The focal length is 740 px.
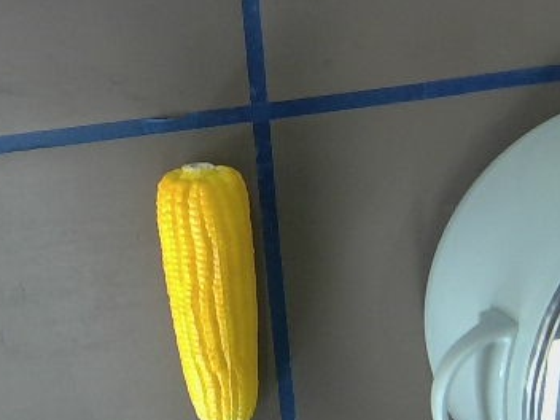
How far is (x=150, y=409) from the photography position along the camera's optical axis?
17.87 inches

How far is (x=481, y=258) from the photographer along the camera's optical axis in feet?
1.274

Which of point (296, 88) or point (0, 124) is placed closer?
point (0, 124)

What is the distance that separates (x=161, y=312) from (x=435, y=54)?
0.722ft

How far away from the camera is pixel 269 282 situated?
449 millimetres

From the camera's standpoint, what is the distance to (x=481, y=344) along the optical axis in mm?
347

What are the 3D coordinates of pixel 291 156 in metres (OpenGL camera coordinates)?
(0.007, 0.031, -0.432)

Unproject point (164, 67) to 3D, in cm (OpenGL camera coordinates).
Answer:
(-6.4, 7.9, -40.6)

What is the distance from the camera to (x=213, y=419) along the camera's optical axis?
42.1 cm

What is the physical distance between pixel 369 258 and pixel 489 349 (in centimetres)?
11.3

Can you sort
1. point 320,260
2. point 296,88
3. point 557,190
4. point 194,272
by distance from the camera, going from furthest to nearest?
point 320,260, point 296,88, point 194,272, point 557,190

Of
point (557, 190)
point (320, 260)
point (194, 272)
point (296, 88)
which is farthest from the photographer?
point (320, 260)

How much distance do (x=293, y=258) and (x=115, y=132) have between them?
13.0 cm

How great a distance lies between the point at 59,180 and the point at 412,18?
0.721 ft

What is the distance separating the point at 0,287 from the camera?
16.37 inches

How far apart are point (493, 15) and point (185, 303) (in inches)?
9.45

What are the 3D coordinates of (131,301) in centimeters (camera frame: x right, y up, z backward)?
(-8.9, -5.5, -43.5)

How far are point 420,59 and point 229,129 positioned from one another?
11.7cm

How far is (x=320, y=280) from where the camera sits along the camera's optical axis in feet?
1.492

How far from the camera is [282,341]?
460 millimetres

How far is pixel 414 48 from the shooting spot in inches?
16.96

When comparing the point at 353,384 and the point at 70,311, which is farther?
the point at 353,384

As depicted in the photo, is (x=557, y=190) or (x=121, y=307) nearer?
(x=557, y=190)
